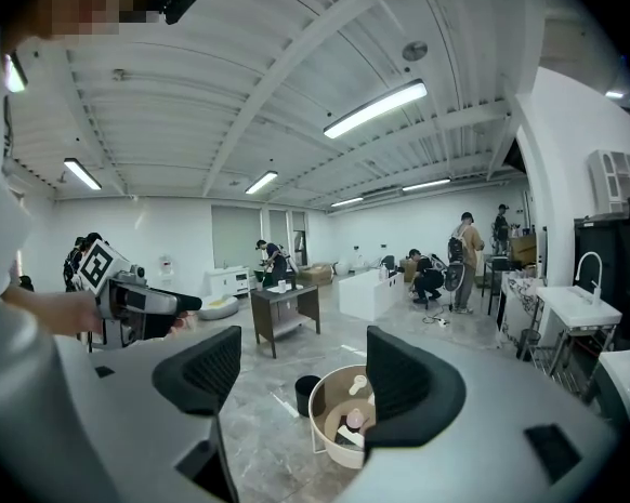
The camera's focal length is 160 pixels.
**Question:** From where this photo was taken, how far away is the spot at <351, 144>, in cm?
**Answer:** 246.4

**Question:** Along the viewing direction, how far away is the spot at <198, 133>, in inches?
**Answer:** 62.8

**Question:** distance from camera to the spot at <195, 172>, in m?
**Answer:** 2.591

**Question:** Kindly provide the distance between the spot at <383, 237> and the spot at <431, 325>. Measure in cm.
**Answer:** 390.5

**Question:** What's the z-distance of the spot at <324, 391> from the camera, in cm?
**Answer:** 87.1

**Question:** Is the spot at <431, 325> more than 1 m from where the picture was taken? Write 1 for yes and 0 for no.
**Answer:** 1

